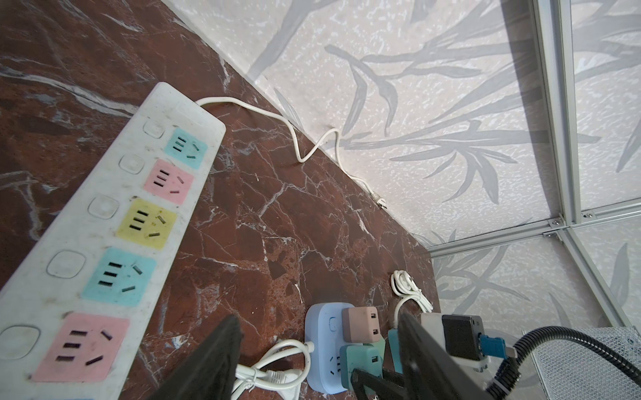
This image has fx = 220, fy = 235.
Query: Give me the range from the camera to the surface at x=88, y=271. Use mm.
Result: 156 millimeters
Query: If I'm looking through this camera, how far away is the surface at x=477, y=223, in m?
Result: 0.726 meters
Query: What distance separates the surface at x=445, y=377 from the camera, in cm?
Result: 6.1 centimeters
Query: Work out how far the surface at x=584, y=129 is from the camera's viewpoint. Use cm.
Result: 44.4 centimeters
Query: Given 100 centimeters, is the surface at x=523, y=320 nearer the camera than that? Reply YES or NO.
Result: YES
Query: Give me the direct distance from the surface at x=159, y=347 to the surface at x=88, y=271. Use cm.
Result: 8.5 centimeters
